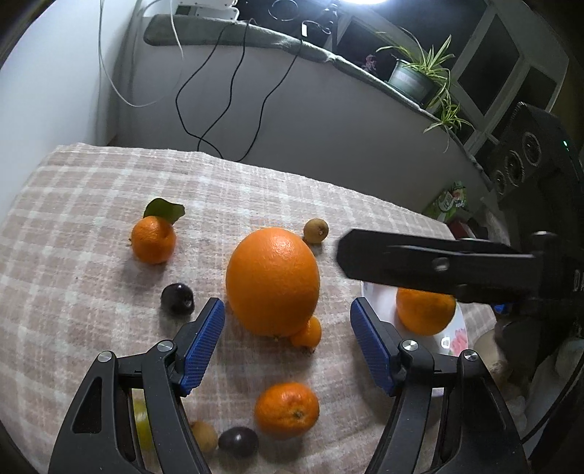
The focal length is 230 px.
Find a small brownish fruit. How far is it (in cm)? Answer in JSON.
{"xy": [316, 230], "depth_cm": 22.8}
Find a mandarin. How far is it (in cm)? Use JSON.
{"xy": [286, 408], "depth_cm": 10.1}
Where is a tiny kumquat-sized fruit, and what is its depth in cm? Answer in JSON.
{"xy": [308, 333], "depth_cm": 15.3}
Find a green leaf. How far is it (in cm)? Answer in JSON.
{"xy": [165, 210], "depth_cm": 15.5}
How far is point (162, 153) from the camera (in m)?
0.237
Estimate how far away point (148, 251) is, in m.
0.141
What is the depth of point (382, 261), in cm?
6.9
